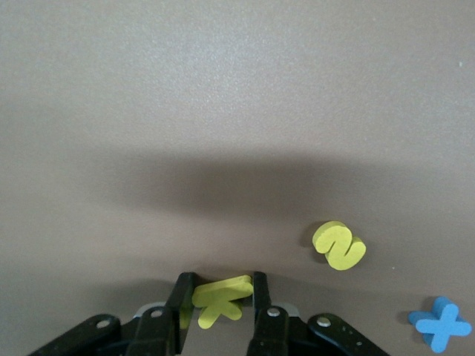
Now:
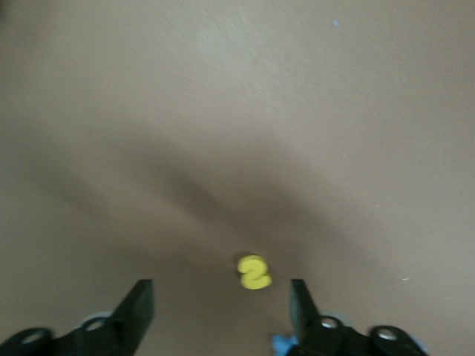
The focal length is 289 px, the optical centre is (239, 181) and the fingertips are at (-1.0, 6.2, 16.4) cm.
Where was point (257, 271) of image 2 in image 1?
[340, 241]
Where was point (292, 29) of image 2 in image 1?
out of view
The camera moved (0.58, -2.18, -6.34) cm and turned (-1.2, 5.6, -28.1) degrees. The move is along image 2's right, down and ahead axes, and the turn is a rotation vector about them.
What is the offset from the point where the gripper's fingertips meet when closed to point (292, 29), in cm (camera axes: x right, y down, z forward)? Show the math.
Match in image 1: out of view, so can't triangulate
Depth by eye ~ 18.3 cm
Right of the camera = (x - centre x) * depth / focal length = (292 - 239) * 18.3 / 289 = 3.4 cm
Down from the camera = (y - centre y) * depth / focal length = (29 - 181) * 18.3 / 289 = -9.6 cm
From the fingertips = (right, down, depth) - fingertips = (3.4, -9.6, 18.3) - (-1.0, 6.2, 16.4) = (4.4, -15.8, 1.9) cm
Between the fingers? no
